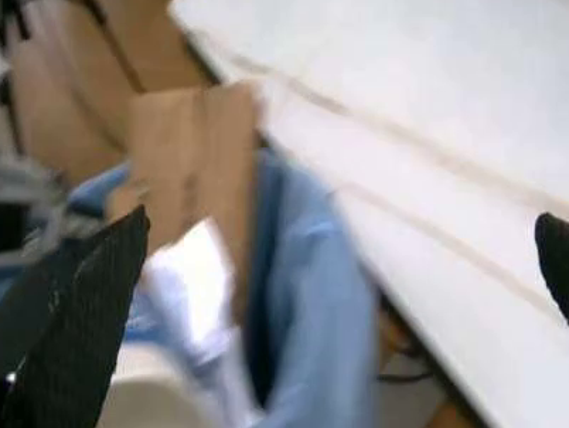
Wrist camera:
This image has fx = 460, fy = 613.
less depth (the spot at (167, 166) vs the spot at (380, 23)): the spot at (167, 166)
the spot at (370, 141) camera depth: 0.444 m
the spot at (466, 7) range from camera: 0.587 m
